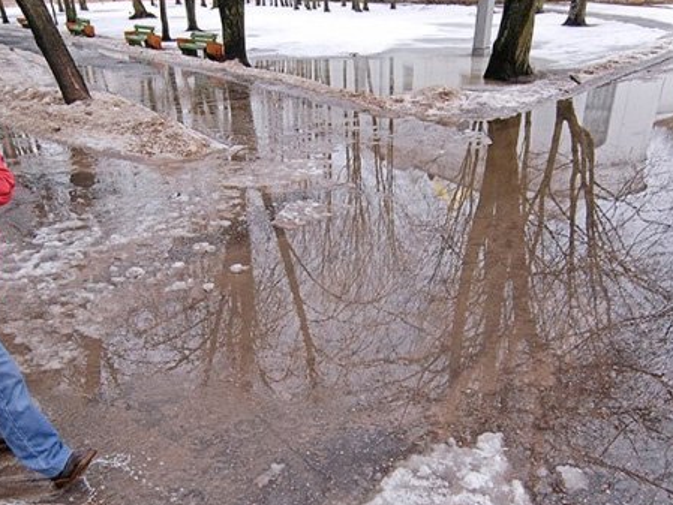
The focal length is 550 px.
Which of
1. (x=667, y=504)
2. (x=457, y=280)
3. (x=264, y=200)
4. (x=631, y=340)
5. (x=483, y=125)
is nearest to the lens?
(x=667, y=504)

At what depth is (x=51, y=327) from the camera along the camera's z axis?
3.32 m

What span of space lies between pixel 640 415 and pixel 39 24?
959 centimetres

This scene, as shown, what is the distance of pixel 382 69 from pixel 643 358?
11.1 meters

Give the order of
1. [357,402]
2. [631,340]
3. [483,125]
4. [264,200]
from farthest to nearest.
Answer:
1. [483,125]
2. [264,200]
3. [631,340]
4. [357,402]

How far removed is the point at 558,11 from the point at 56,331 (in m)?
29.9

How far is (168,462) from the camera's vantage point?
2433mm

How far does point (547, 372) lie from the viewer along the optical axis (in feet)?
10.1

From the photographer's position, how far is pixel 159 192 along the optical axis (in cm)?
550

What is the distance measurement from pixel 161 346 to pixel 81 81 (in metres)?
7.40

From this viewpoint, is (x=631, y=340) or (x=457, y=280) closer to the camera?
(x=631, y=340)

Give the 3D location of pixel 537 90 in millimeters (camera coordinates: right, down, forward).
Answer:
(3596, -2924, 10265)

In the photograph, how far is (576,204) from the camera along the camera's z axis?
5.41 meters

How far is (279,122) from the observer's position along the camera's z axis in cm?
837

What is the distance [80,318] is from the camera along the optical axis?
11.3ft

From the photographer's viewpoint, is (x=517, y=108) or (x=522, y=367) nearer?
(x=522, y=367)

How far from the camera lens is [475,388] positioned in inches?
117

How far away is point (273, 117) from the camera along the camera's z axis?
28.4 feet

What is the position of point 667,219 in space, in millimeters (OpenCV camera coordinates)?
(2885, -292, 5107)

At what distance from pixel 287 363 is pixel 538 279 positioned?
197 centimetres

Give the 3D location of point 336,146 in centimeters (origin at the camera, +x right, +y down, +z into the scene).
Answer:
(-1, -136, 707)

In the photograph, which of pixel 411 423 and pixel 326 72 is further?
pixel 326 72

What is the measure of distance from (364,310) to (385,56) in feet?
43.0
